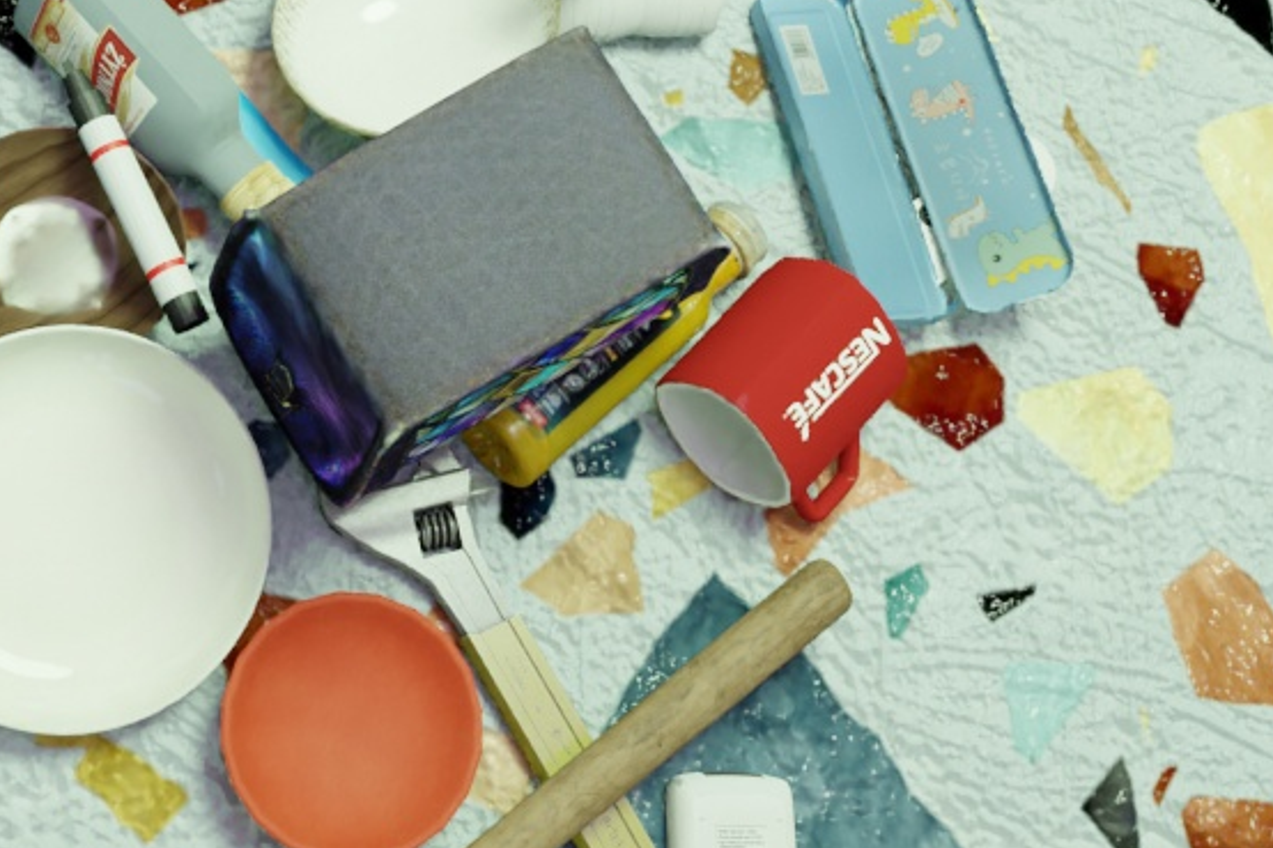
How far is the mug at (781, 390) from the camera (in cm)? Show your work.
Edges: (880, 304), (710, 482)
Physical span across the line of sight ≈ 12.4 cm
Span in the image = sqrt((880 - 710)^2 + (482 - 304)^2) = 246 px
Focal length ≈ 2110 px
Depth = focal length * physical span / span in the image = 2110 * 12.4 / 246 = 106.4 cm
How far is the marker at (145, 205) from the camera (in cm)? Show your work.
Edges: (73, 73), (194, 331)
Physical span across the line of sight ≈ 13.5 cm
Span in the image = sqrt((194 - 73)^2 + (331 - 73)^2) = 285 px
Depth = focal length * physical span / span in the image = 2110 * 13.5 / 285 = 99.9 cm
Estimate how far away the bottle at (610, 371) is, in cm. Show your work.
Edges: (486, 470), (757, 219)
Physical span across the line of sight ≈ 18.5 cm
Span in the image = sqrt((757 - 486)^2 + (470 - 219)^2) = 369 px
Depth = focal length * physical span / span in the image = 2110 * 18.5 / 369 = 105.8 cm
